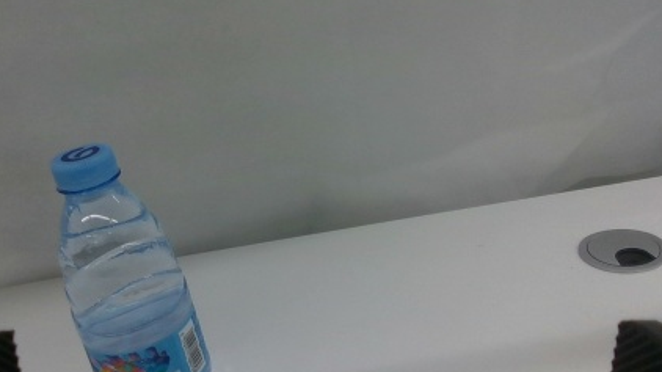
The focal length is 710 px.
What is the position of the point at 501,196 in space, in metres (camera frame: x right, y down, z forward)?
(0.149, 0.010, 0.637)

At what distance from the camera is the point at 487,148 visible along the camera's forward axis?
61.5cm

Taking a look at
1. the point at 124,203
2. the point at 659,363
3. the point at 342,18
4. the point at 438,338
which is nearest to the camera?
the point at 659,363

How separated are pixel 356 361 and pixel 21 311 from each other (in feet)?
0.94

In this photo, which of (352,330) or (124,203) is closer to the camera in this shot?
(124,203)

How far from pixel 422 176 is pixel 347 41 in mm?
138

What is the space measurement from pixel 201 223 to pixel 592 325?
318 millimetres

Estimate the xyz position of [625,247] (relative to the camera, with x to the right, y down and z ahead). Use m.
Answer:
(0.203, 0.042, 0.508)

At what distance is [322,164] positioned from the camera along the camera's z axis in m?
0.59

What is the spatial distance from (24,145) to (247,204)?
0.18 meters

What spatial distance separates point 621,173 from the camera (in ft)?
2.14

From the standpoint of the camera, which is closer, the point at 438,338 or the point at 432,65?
the point at 438,338

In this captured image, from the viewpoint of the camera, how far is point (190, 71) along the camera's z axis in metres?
0.54

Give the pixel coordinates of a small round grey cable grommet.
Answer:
(623, 250)

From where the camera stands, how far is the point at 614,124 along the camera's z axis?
2.069ft

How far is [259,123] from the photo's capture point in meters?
0.57

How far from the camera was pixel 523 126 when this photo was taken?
61.3cm

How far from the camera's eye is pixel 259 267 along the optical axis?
1.827 ft
